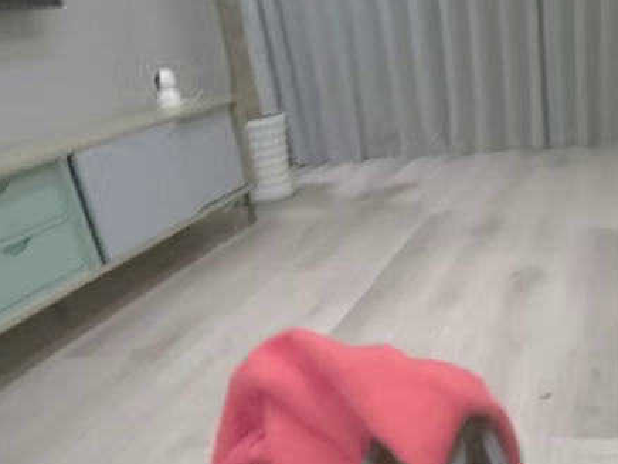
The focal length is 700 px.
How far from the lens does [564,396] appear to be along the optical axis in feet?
4.162

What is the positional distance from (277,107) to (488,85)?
1.137 metres

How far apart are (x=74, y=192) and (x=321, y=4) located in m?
2.095

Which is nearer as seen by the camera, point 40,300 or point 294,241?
point 40,300

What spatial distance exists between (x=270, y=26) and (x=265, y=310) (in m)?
2.256

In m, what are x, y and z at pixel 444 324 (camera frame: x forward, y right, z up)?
(1.705, 0.336, -0.226)

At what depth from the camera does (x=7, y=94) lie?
2.393 meters

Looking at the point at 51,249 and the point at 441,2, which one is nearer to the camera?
the point at 51,249

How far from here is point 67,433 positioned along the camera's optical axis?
1541mm

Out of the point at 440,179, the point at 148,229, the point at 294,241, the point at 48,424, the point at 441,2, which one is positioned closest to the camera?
the point at 48,424

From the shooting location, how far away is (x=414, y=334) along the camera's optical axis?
166.9 cm

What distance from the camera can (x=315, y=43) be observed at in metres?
3.849

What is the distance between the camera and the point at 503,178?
9.921 ft

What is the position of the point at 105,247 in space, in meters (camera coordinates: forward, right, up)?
(2.170, -0.582, -0.055)

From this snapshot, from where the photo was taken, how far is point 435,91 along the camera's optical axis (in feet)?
12.048

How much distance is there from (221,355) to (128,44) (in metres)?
1.581

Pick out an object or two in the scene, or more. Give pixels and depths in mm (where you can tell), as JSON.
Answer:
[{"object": "wooden floor", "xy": [444, 280], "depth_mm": 2001}, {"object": "garment", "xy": [315, 423]}]

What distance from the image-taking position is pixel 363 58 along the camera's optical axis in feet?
12.385
